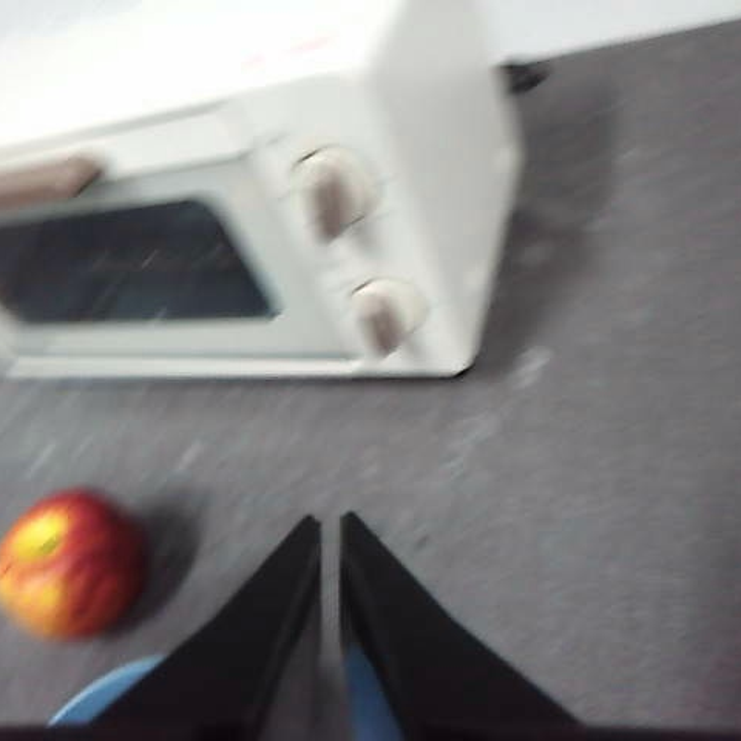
From the image, the width of the apple @ (67, 564) is estimated at 7.3 cm.
The camera depth at the apple @ (67, 564) is 33.8 cm.
